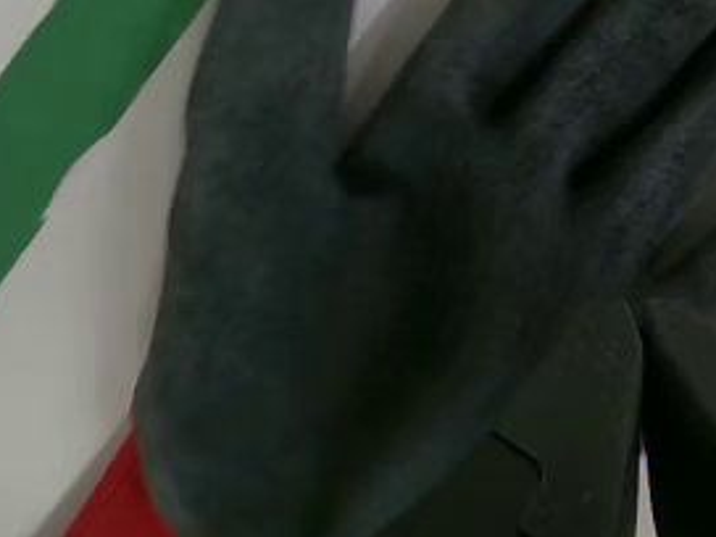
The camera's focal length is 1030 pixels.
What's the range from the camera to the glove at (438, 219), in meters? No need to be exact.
0.22 meters
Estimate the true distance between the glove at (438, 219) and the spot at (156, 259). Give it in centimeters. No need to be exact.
7 centimeters
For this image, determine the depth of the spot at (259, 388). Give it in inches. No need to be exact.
9 inches
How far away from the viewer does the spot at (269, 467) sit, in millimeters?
234 millimeters
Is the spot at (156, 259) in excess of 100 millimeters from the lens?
yes
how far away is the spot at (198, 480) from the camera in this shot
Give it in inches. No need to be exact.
9 inches
